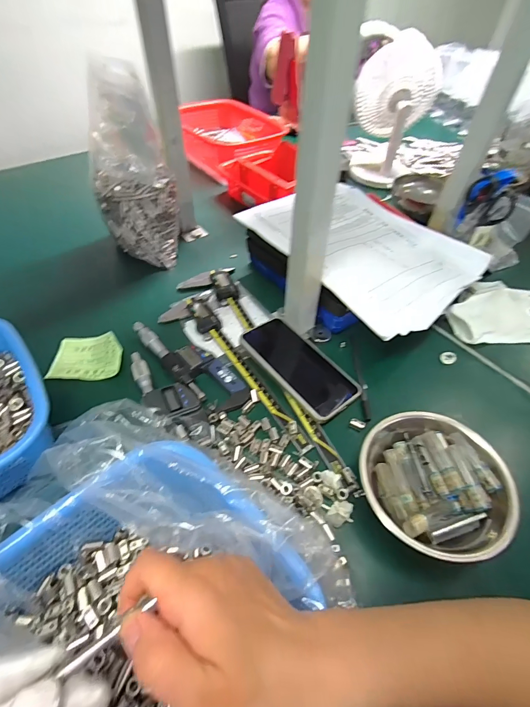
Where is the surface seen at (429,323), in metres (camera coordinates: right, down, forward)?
(0.192, -0.035, 0.410)

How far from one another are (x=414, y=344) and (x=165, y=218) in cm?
42.1

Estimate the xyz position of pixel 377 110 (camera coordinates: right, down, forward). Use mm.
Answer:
(240, -518, 748)

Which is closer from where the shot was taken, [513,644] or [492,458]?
[513,644]

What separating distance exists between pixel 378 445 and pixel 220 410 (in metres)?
0.172

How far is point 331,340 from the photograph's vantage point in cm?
47.3

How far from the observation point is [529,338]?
47.2 centimetres

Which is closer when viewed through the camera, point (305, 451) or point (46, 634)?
point (46, 634)

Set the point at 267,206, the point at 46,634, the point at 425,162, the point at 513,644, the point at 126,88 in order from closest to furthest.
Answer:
the point at 513,644, the point at 46,634, the point at 126,88, the point at 267,206, the point at 425,162

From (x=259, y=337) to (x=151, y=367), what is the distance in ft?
0.533

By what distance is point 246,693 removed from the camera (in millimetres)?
156

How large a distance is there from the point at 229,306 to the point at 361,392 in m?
0.225

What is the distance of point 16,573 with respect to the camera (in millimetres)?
264

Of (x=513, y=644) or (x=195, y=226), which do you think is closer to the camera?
(x=513, y=644)

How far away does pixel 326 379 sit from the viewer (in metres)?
0.527

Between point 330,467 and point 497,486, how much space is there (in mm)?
145

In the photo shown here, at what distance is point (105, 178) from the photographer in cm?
53.1

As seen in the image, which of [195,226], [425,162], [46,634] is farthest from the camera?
[425,162]

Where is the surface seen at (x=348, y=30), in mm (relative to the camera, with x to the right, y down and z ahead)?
(58, -225, 245)

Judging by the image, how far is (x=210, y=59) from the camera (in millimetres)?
1479

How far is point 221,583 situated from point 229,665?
3.3 cm

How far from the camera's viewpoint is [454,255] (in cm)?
51.2

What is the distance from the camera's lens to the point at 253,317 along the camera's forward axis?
0.497 m
